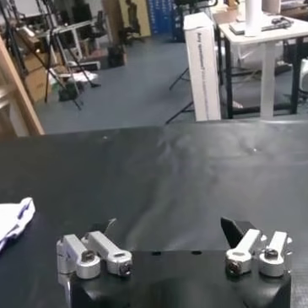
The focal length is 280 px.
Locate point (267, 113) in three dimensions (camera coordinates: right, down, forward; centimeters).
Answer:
(57.2, -20.4, 139.7)

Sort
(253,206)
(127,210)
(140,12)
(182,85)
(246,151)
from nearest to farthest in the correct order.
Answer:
(253,206) < (127,210) < (246,151) < (182,85) < (140,12)

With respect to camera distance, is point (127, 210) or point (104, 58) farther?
point (104, 58)

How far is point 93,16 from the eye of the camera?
5641mm

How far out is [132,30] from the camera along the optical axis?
20.957 ft

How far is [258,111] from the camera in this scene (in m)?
2.205

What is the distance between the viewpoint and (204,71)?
1.165 m

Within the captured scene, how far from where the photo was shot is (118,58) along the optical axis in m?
5.035

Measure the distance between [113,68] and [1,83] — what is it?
3634 millimetres

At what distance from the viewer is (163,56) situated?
4990 mm

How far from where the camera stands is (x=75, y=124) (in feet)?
9.632

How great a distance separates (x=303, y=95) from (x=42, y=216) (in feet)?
8.569

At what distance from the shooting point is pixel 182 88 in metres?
3.325

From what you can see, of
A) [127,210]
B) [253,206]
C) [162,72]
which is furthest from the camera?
[162,72]

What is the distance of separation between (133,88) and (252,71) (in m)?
1.492

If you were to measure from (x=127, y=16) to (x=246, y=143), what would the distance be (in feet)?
22.015

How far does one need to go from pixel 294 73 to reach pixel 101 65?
12.692 feet

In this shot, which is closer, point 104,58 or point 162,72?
point 162,72

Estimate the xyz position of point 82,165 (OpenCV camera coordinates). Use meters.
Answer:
(-0.124, 0.021, 0.482)

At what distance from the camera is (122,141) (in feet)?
1.754

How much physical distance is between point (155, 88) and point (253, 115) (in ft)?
5.180

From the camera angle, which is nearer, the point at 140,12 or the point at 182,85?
the point at 182,85

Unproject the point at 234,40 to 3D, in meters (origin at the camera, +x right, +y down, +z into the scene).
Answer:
(0.336, -0.476, 1.163)
